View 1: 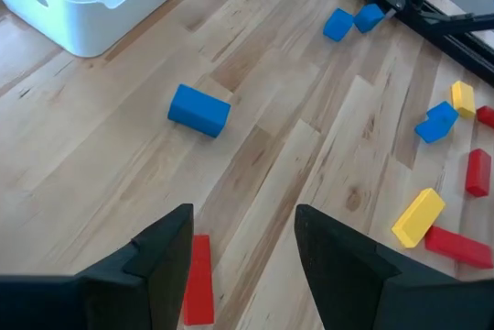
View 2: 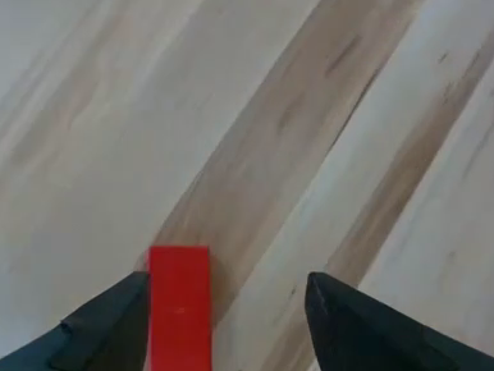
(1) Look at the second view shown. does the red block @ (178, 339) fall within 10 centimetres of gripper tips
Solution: Yes.
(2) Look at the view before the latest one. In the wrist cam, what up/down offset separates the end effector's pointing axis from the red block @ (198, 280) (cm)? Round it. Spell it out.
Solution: Down by thirteen centimetres.
